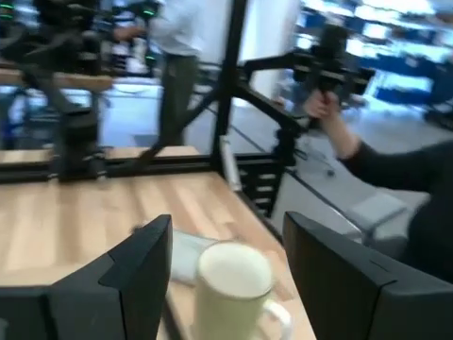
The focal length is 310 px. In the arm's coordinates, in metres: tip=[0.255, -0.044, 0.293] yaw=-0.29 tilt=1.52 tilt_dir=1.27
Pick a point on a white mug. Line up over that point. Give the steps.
White mug: pixel (234, 281)
Where the gripper would land: below the picture
Gap right in the picture ≈ 0.050 m
Gap up in the picture ≈ 0.179 m
Picture right, in the arm's axes = (cos(yaw), sin(yaw)) = (cos(-0.29), sin(-0.29)) = (0.958, -0.286)
Picture up, in the arm's axes = (-sin(yaw), cos(yaw)) = (0.286, 0.958)
Move = gap right × picture right + gap up × picture up = 0.050 × (0.958, -0.286) + 0.179 × (0.286, 0.958) = (0.099, 0.157) m
New position = tip + move = (0.255, -0.044) + (0.099, 0.157) = (0.354, 0.113) m
Length of the move = √(0.099² + 0.157²) = 0.186 m
Lined up already (within 0.02 m)? 0.186 ≥ 0.02, so no
